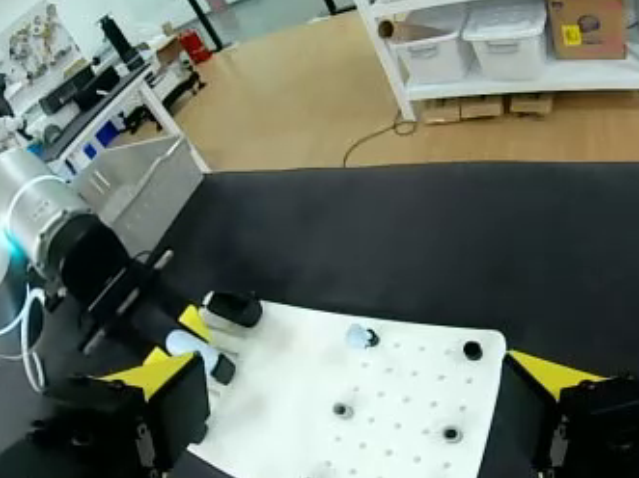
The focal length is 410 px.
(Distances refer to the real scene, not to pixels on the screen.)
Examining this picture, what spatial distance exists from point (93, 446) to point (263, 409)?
26.8 centimetres

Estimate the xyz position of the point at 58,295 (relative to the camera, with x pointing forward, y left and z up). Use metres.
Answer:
(0.357, 0.270, -0.061)

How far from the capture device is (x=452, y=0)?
4.005 ft

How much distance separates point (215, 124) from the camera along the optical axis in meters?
2.848

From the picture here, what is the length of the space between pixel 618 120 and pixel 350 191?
55.57 inches

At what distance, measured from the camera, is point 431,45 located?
1.440m

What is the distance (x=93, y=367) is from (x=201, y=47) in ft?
15.042

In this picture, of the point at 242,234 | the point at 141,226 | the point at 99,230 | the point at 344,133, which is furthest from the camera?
the point at 344,133

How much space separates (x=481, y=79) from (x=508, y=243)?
1410mm

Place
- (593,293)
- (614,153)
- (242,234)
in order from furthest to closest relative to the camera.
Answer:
(614,153)
(242,234)
(593,293)

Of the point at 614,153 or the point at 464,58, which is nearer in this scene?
the point at 614,153

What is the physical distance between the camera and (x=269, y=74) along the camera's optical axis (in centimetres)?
302.6

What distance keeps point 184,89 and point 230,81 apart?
591mm

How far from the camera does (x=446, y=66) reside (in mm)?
1500

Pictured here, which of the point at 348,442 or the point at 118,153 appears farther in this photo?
the point at 118,153

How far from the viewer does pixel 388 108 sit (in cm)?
194.6

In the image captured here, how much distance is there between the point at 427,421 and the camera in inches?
9.64

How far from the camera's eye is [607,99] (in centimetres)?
130.6

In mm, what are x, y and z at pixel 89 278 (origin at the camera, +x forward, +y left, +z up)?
(317, 202, -37)

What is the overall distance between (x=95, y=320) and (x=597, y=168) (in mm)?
482

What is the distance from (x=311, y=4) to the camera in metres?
3.459

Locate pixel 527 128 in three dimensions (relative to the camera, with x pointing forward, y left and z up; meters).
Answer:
(1.424, -0.819, 0.438)

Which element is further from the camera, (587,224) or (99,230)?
(99,230)
